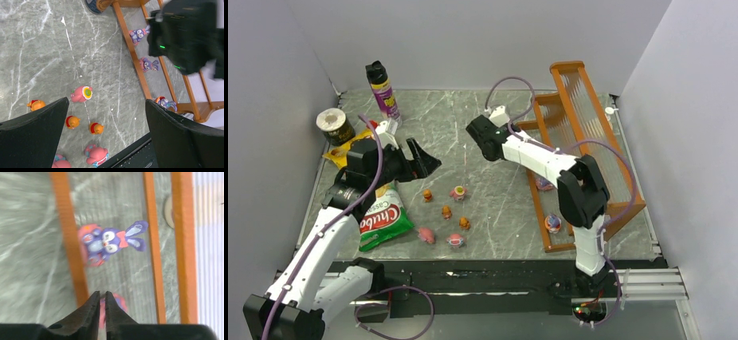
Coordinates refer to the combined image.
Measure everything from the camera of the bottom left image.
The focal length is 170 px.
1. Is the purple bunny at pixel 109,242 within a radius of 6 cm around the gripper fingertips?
no
